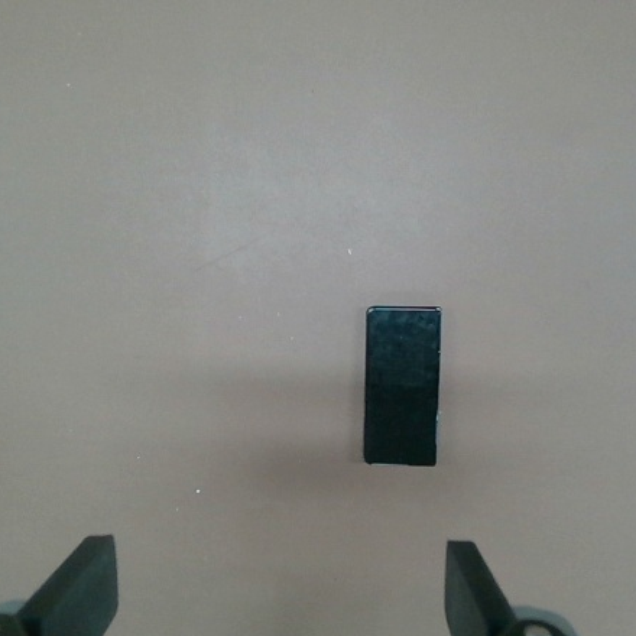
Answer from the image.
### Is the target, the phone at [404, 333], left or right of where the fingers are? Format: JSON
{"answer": "right"}

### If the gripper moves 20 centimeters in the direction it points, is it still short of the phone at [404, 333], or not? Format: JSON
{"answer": true}

